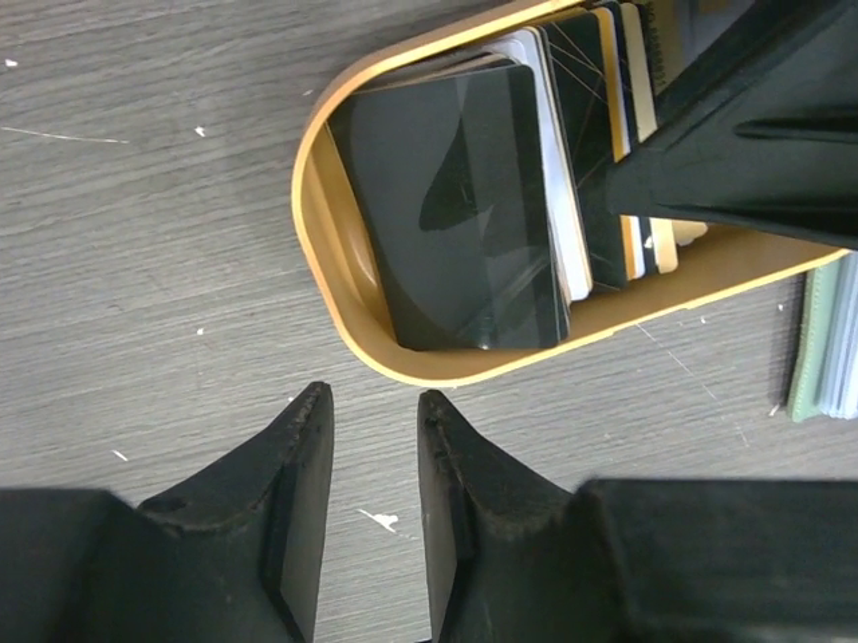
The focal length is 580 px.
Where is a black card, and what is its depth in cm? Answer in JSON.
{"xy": [435, 137], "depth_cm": 15.2}
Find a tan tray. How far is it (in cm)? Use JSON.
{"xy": [735, 260], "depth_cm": 19.2}
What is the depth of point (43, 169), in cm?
18.4
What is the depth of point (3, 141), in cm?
17.9
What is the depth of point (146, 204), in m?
0.19
